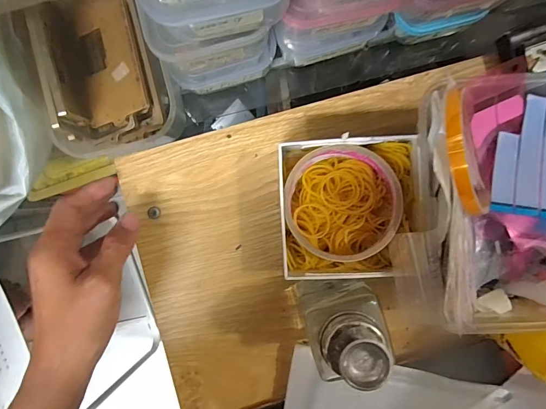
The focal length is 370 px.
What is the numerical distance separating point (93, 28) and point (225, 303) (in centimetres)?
37.3

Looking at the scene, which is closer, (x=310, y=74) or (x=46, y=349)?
(x=46, y=349)

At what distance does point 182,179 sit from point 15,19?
27.4 centimetres

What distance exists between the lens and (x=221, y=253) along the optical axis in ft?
1.046

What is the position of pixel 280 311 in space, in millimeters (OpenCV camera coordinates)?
(6, 93, 320)

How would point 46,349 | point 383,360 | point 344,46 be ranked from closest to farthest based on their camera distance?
1. point 383,360
2. point 46,349
3. point 344,46

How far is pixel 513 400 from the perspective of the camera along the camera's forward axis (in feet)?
0.980

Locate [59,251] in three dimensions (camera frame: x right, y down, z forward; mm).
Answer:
(-154, 34, 258)

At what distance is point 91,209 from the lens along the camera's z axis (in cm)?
30.2

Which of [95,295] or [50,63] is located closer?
[95,295]

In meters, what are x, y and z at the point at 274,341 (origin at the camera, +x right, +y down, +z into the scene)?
(0.001, 0.120, 0.322)

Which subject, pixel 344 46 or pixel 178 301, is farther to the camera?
pixel 344 46

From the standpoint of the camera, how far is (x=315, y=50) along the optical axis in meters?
0.444

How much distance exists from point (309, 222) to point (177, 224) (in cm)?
11.5

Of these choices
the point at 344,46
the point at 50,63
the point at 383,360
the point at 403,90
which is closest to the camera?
the point at 383,360

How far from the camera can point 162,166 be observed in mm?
314

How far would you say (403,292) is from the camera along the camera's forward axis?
0.860 feet

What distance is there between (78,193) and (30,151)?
162 mm

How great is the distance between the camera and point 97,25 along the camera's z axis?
1.437 ft

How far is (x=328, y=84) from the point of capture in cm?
49.7

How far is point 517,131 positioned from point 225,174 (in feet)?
0.709

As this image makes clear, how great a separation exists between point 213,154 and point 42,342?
18.6 cm

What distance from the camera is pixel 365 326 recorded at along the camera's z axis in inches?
8.82
